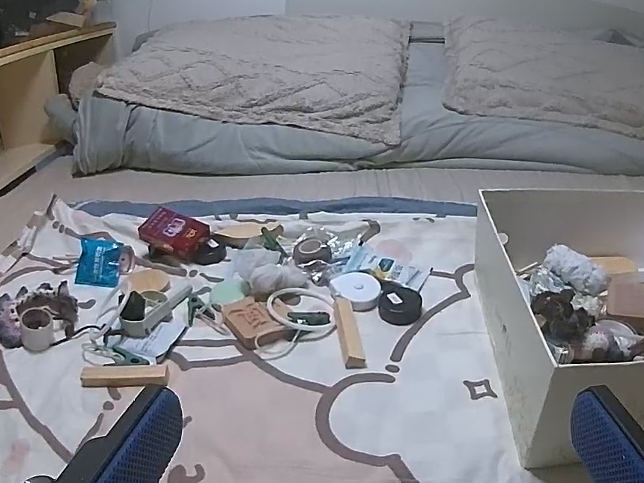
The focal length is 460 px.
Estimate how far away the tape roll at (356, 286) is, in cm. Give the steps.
Physical span ≈ 5.8 cm
Edge pixels: (338, 275), (377, 302)
Span in the image = √((377 - 338)² + (302 - 275)²) = 47 px
Distance = focal length · physical span / span in the image = 460 · 5.8 / 47 = 56.8 cm
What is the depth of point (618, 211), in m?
0.542
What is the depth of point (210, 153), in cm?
88.9
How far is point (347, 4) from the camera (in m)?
1.167
